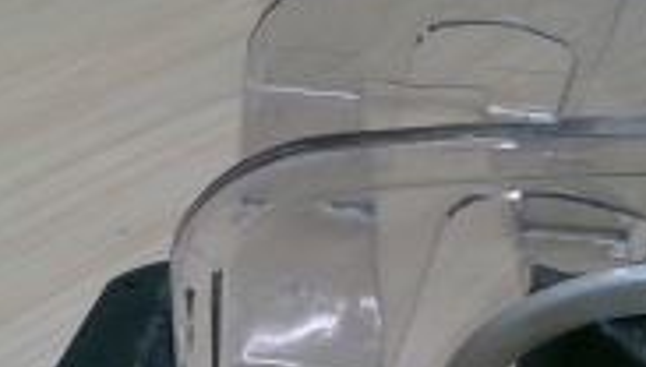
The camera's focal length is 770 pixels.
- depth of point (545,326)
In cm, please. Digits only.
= 8.3
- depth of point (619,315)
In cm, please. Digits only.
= 8.1
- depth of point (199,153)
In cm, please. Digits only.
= 30.8
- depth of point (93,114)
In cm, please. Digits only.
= 32.1
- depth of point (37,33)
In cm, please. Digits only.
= 36.8
